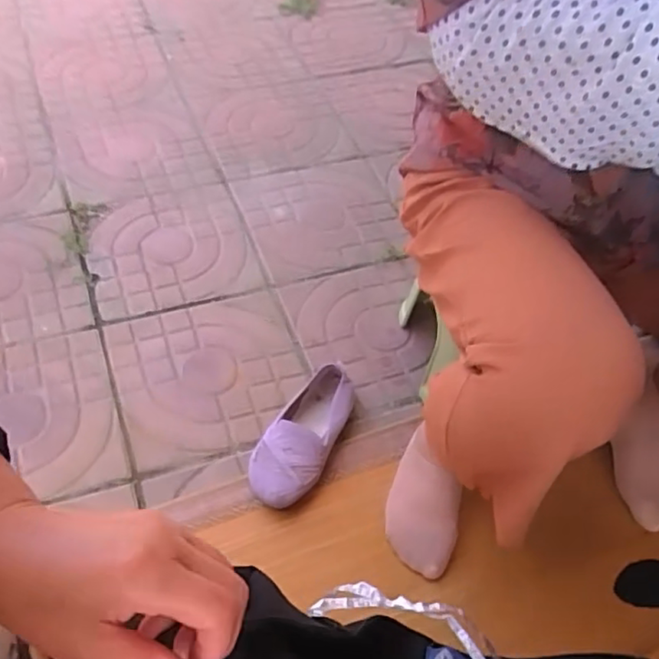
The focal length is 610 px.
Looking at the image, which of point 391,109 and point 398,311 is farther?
point 391,109

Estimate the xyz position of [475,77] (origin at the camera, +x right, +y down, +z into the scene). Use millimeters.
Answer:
(124, -209, 579)

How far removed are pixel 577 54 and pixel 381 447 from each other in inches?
22.30

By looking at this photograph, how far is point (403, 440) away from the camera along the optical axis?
0.931m

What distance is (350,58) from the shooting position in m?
1.763

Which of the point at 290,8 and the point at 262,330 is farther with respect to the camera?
the point at 290,8

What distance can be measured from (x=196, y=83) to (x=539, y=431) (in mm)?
1362

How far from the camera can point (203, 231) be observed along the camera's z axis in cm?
121.3

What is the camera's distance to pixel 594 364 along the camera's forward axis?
48.5 cm

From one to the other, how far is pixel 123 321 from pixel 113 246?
212mm

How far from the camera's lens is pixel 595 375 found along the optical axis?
486 mm

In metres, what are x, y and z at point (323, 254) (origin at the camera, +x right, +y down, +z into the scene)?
(-0.013, -0.130, 1.189)

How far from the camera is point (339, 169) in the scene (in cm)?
140.0

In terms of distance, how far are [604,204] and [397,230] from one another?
1.992 ft

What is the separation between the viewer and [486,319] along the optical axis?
57.4 cm

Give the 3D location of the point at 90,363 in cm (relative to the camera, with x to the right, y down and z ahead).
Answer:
(-38.9, 6.1, 98.7)

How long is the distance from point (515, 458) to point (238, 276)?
695mm

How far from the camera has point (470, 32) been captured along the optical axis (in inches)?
21.98

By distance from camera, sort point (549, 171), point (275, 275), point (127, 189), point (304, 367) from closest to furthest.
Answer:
point (549, 171) → point (304, 367) → point (275, 275) → point (127, 189)

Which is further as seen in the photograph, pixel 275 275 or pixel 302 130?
pixel 302 130

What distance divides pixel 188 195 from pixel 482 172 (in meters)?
0.737

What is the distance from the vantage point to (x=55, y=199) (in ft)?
4.103

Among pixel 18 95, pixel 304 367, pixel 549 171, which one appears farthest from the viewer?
pixel 18 95
